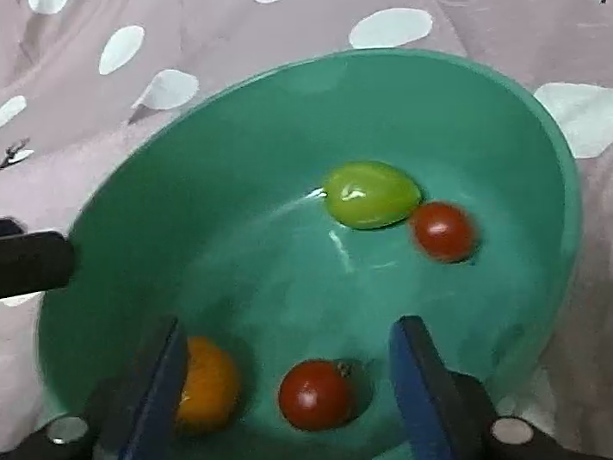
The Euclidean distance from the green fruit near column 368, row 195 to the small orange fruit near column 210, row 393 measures twelve centimetres.
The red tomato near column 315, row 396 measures three centimetres across.
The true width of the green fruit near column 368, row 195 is three centimetres.
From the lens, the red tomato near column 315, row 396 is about nineteen centimetres away.
